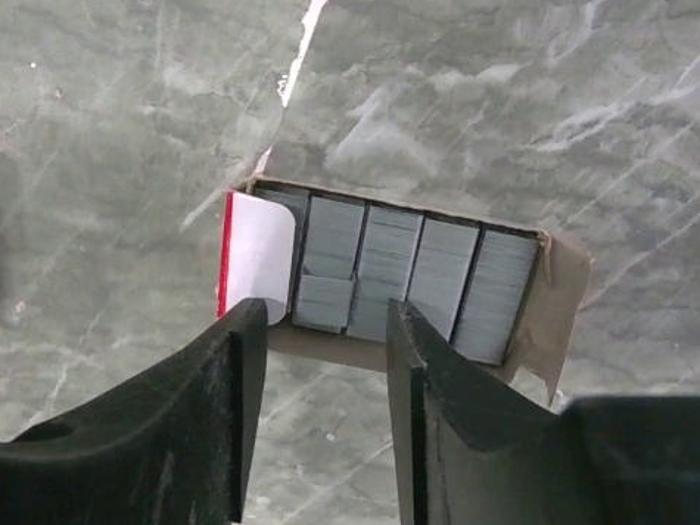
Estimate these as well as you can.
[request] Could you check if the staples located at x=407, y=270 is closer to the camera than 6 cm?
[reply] No
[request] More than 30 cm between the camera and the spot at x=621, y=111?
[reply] No
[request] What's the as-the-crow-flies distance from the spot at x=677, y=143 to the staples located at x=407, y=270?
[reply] 6.7 cm
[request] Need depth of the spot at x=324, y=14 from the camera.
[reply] 13.5 cm
